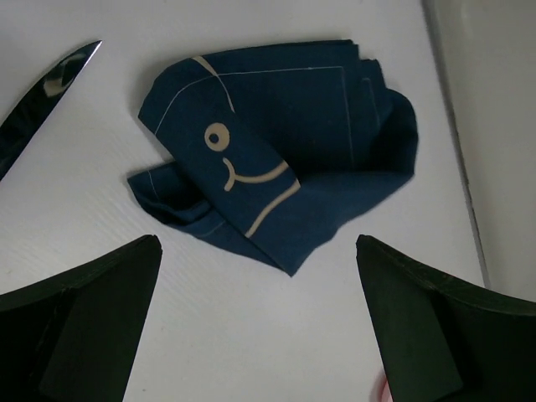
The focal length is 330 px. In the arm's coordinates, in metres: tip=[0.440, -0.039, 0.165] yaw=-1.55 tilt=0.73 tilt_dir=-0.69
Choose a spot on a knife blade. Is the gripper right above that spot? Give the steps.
Knife blade: pixel (42, 95)
Spot straight below the gripper: (174, 171)
Gap right in the picture ≈ -0.078 m
Gap up in the picture ≈ 0.062 m
Picture right, in the arm's axes = (cos(yaw), sin(yaw)) = (cos(-1.55), sin(-1.55)) = (0.021, -1.000)
Picture up, in the arm's axes = (-sin(yaw), cos(yaw)) = (1.000, 0.021)
Move = gap right × picture right + gap up × picture up = -0.078 × (0.021, -1.000) + 0.062 × (1.000, 0.021) = (0.060, 0.079) m
Target = tip + move = (0.440, -0.039) + (0.060, 0.079) = (0.500, 0.040) m
Distance to move = √(0.060² + 0.079²) = 0.099 m
Lined up (within 0.02 m)? 0.099 ≥ 0.02, so no
